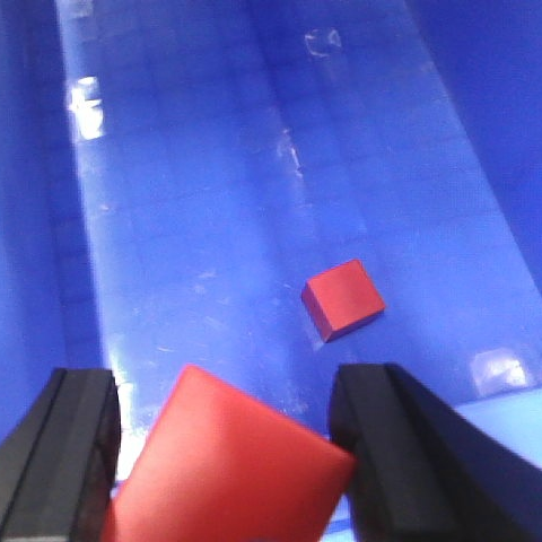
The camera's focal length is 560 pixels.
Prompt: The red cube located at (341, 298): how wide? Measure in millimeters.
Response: I'd say 43 millimeters.

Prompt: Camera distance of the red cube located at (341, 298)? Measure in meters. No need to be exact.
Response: The red cube located at (341, 298) sits about 0.35 meters away.

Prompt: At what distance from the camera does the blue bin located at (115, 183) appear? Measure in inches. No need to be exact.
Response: That's 16 inches.

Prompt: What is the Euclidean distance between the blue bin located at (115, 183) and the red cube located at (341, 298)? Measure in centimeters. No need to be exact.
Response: Best guess: 18 centimeters.

